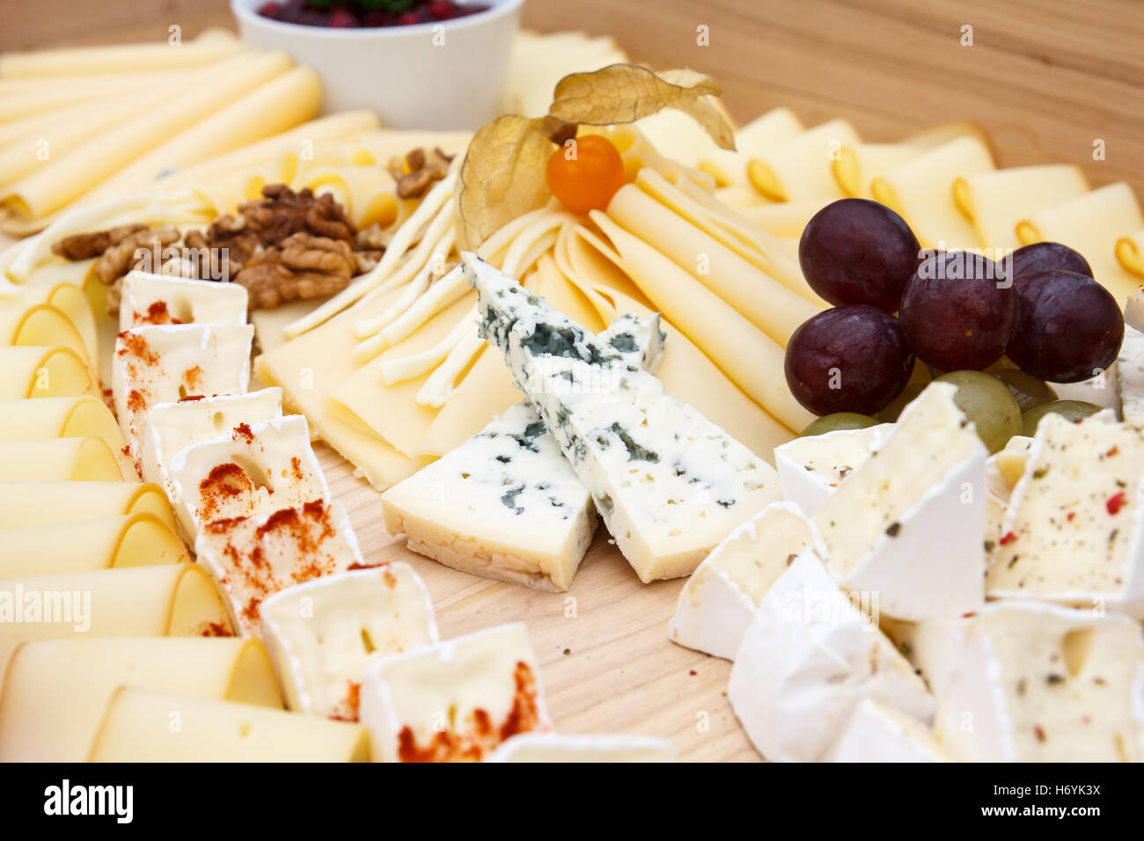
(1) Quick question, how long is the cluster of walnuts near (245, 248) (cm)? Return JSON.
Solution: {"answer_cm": 9.0}
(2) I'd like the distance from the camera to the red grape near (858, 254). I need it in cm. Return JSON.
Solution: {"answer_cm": 35.1}
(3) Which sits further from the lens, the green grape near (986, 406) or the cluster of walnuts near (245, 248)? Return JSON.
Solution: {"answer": "cluster of walnuts"}
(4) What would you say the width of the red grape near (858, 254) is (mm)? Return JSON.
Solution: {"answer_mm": 24}
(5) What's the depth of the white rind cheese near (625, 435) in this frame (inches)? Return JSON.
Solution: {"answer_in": 13.8}
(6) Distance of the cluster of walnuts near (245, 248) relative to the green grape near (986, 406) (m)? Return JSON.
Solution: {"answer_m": 0.211}
